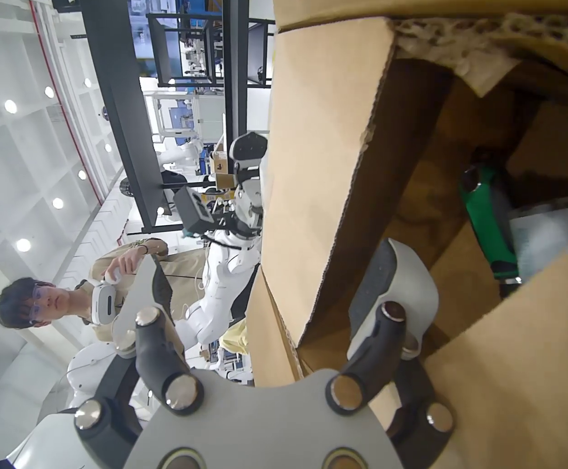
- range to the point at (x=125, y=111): 55.4 cm
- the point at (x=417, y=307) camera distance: 7.7 cm
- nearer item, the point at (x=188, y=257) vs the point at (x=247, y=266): The point at (x=247, y=266)
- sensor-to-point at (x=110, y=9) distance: 47.5 cm
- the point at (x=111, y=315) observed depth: 76.7 cm
